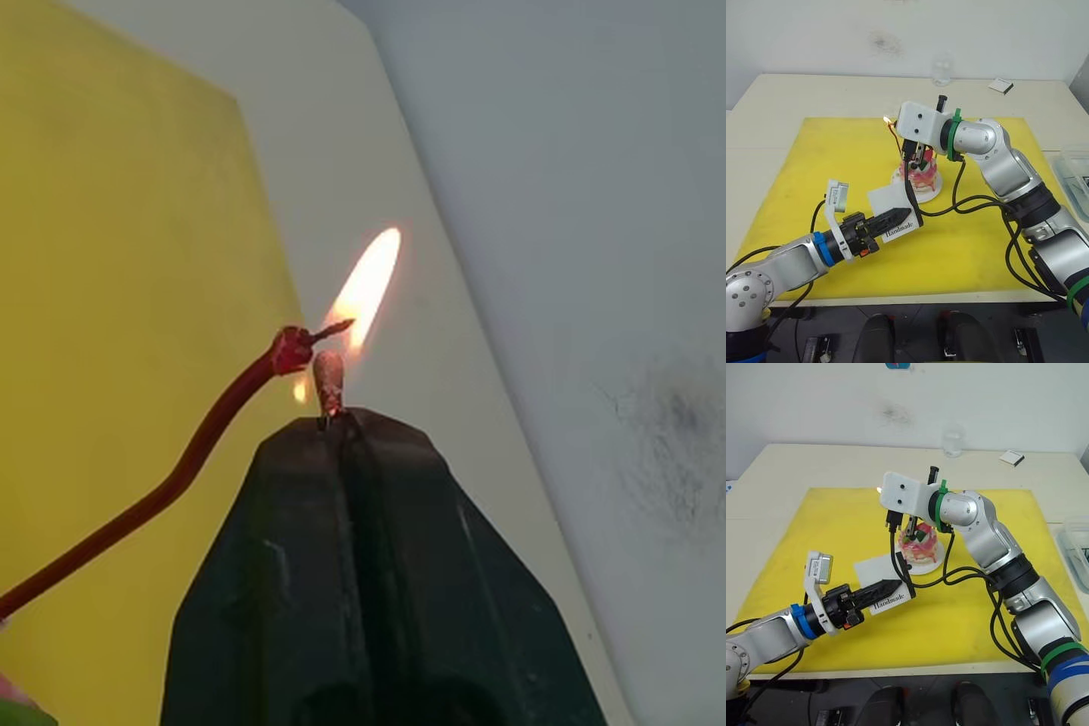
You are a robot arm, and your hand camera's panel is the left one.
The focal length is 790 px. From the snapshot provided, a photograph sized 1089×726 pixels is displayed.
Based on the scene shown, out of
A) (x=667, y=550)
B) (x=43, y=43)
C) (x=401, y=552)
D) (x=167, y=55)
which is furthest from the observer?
(x=667, y=550)

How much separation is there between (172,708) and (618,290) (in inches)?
23.32

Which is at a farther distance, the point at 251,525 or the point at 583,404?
the point at 583,404

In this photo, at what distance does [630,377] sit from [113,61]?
415mm

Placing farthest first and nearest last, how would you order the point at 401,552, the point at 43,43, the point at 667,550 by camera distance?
the point at 667,550 → the point at 43,43 → the point at 401,552

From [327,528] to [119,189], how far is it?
0.994 ft

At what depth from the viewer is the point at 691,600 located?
54.5 cm

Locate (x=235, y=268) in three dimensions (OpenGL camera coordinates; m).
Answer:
(-0.064, 0.047, -0.388)

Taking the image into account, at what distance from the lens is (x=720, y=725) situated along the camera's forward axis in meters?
0.512

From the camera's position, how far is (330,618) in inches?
2.45

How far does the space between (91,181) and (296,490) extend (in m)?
0.287

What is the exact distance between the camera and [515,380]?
637 mm

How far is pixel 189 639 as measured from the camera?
6.3cm

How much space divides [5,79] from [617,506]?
0.479 meters

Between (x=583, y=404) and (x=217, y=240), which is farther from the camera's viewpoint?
(x=583, y=404)

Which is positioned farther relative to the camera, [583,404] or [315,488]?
[583,404]

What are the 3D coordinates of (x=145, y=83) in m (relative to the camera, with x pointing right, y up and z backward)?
(-0.114, 0.146, -0.397)

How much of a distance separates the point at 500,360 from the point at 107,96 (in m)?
0.386

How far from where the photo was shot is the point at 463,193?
69.1 centimetres

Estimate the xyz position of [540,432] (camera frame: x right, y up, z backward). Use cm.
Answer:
(13.3, -5.3, -61.8)

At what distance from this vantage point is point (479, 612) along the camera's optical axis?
0.215ft

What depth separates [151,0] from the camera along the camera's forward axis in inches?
17.44

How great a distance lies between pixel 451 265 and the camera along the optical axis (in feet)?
2.152
